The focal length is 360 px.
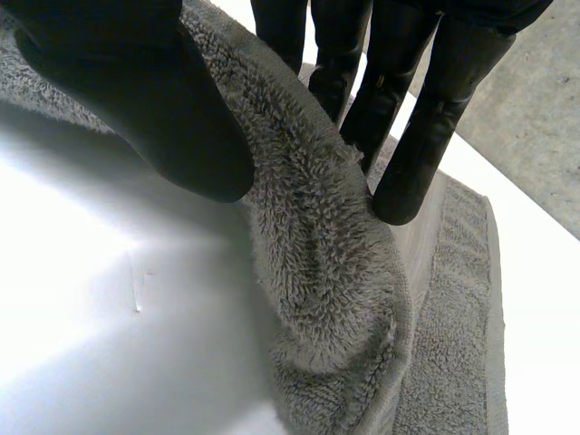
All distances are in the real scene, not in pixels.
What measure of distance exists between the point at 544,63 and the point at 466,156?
172mm

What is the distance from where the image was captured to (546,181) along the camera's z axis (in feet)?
1.82

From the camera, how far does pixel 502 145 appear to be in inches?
23.12

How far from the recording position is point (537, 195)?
0.56 metres

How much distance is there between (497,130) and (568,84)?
106 mm

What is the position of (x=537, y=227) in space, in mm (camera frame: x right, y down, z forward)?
(350, 19, 494)

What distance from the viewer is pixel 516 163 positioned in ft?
1.90

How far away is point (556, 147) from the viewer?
0.54 m

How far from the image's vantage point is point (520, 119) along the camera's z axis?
56.3 cm

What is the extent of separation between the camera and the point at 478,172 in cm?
53.3

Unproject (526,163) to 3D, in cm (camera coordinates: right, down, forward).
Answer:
(38.5, -8.2, 56.7)

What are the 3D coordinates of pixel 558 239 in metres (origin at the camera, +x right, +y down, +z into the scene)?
(0.383, 0.035, 0.498)

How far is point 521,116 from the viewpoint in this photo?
0.56 metres

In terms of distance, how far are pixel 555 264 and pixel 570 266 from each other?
31 millimetres

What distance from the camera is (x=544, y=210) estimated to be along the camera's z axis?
557 mm
